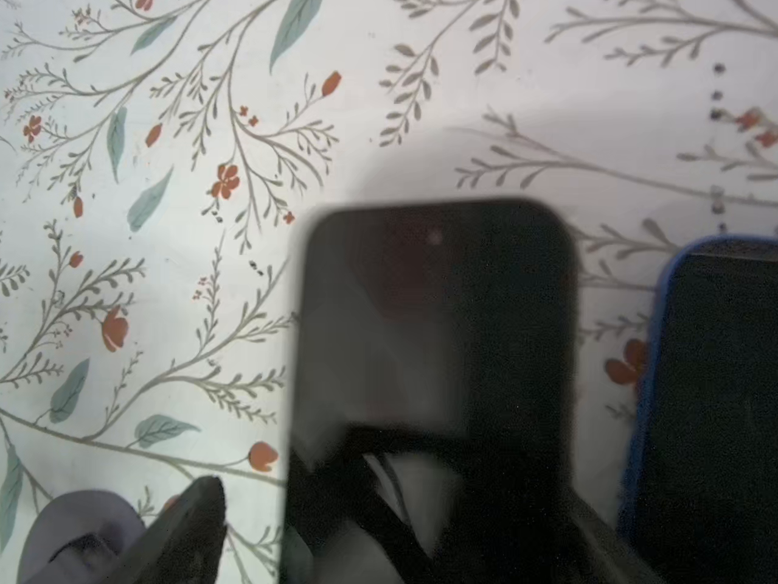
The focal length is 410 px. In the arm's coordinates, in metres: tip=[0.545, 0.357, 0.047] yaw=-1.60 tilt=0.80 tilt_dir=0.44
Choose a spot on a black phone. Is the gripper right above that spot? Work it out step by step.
Black phone: pixel (430, 417)
Spot straight below the gripper: (395, 488)
Offset right in the image ~ 0.010 m
Offset up in the image ~ 0.016 m
Image right, in the arm's axes = (cos(yaw), sin(yaw)) = (cos(-1.60), sin(-1.60)) = (-0.029, -1.000)
Image up, in the arm's axes = (-sin(yaw), cos(yaw)) = (1.000, -0.029)
Move = offset right * image right + offset up * image up = 0.010 * (-0.029, -1.000) + 0.016 * (1.000, -0.029) = (0.016, -0.010) m
New position = tip + move = (0.545, 0.357) + (0.016, -0.010) = (0.561, 0.347) m
Length of the move = sqrt(0.016**2 + (-0.010)**2) = 0.019 m
Lined up (within 0.02 m)? 0.019 < 0.02, so yes
